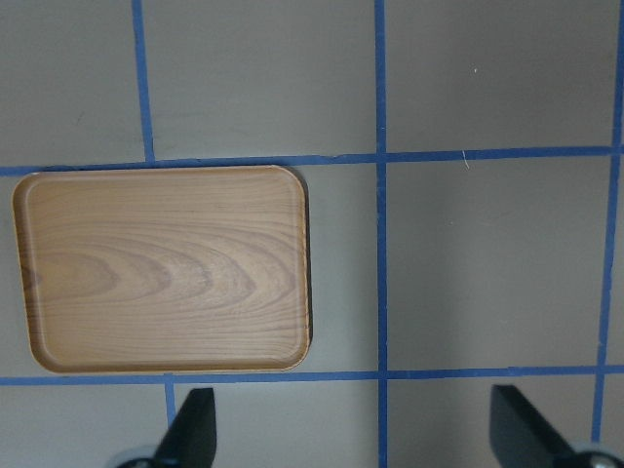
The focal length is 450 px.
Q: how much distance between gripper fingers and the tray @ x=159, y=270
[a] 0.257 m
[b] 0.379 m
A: b
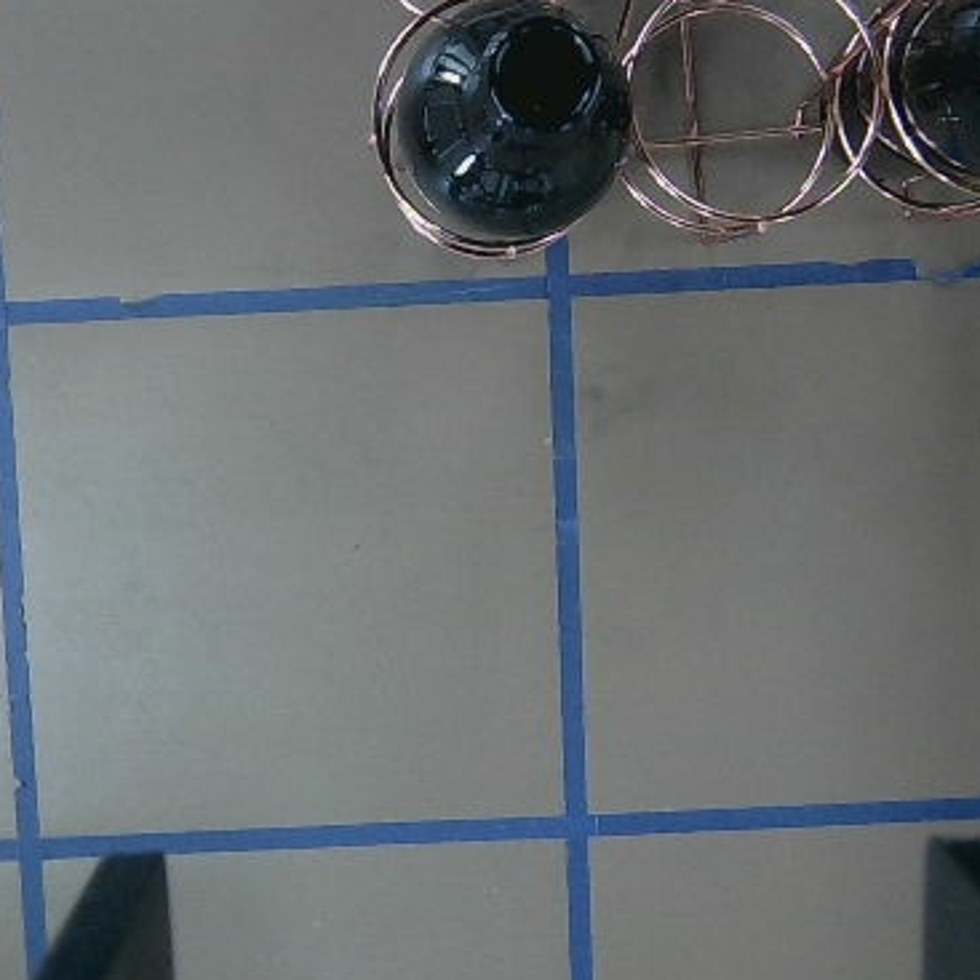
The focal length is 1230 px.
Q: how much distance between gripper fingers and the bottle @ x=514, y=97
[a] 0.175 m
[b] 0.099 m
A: a
